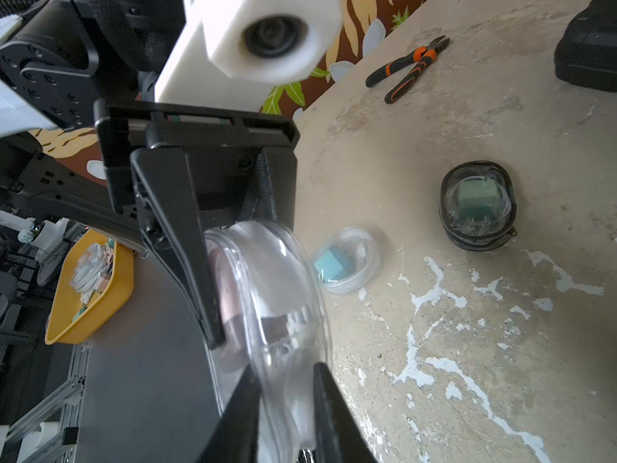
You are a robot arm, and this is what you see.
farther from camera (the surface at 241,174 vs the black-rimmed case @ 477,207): the black-rimmed case @ 477,207
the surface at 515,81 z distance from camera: 428 mm
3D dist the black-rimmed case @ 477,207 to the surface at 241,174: 311 mm
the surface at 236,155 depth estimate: 128 mm
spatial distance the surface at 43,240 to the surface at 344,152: 1318 mm
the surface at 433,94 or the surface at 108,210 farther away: the surface at 433,94
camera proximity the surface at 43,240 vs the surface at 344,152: the surface at 344,152
